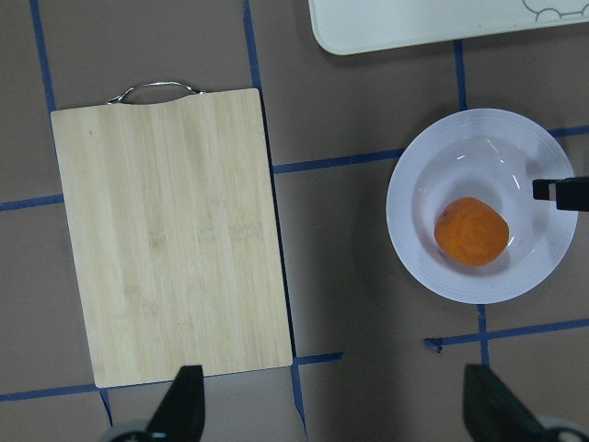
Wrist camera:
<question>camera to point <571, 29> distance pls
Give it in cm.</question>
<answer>50.4</answer>
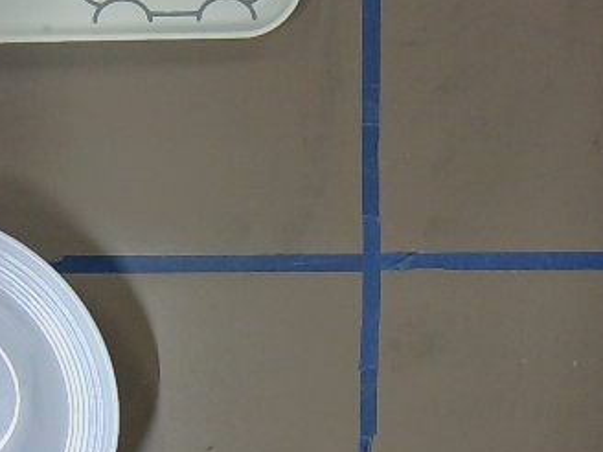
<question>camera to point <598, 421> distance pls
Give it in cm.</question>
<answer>48.9</answer>
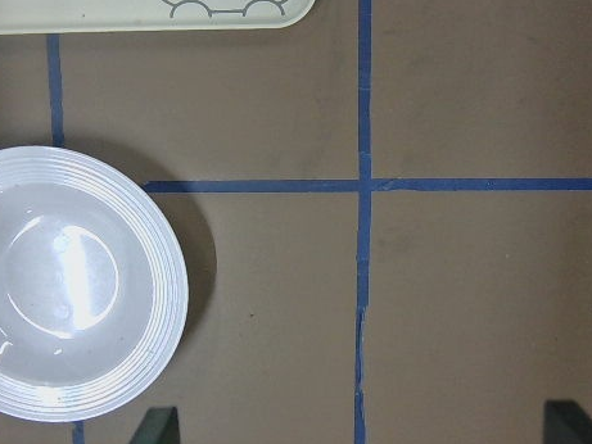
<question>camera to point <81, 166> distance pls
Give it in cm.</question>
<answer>45.4</answer>
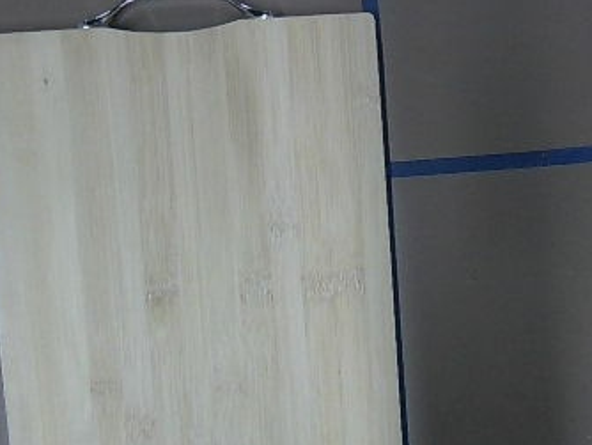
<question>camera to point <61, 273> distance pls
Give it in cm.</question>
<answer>52.1</answer>
